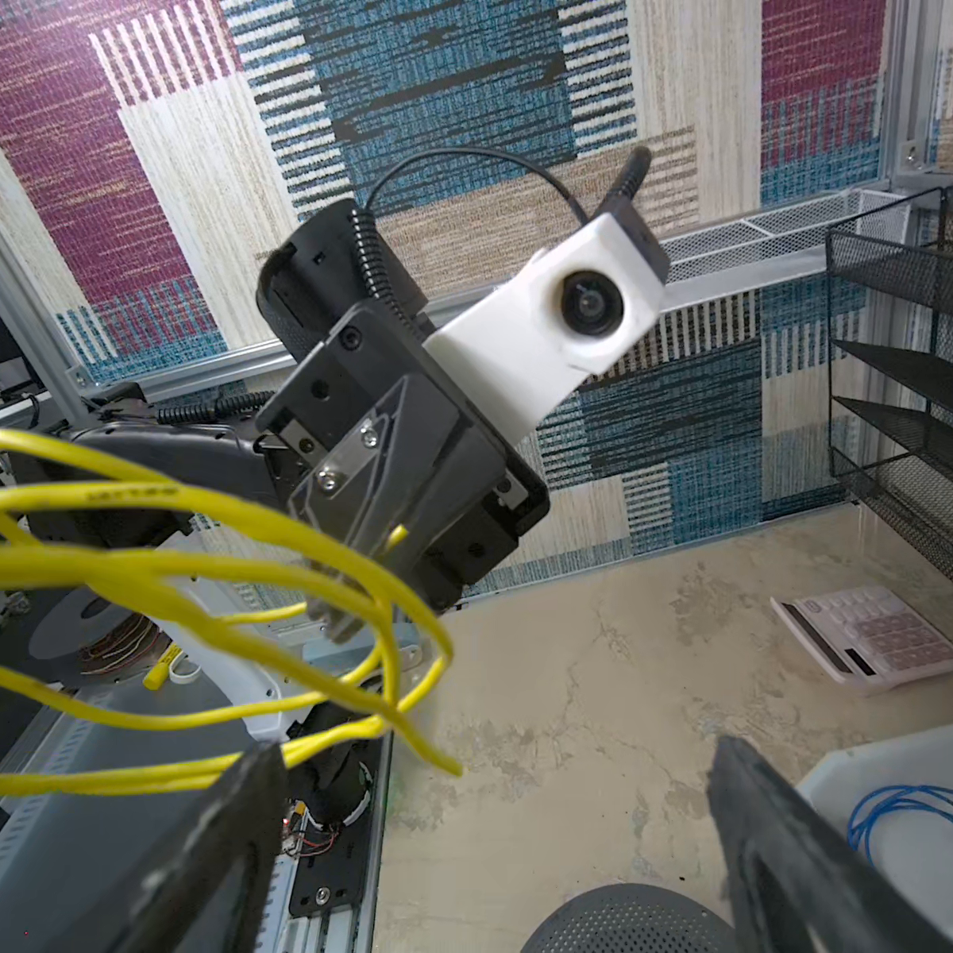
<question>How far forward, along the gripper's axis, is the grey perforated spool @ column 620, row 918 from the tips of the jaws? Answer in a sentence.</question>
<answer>Moving straight along its axis, the tool tip reaches the level of the grey perforated spool @ column 620, row 918 after 144 millimetres.</answer>
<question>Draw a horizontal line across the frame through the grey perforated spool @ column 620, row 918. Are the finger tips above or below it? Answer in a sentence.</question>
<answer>In the frame, the finger tips are above the grey perforated spool @ column 620, row 918.</answer>
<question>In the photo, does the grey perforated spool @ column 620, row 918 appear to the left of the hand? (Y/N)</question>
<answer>N</answer>
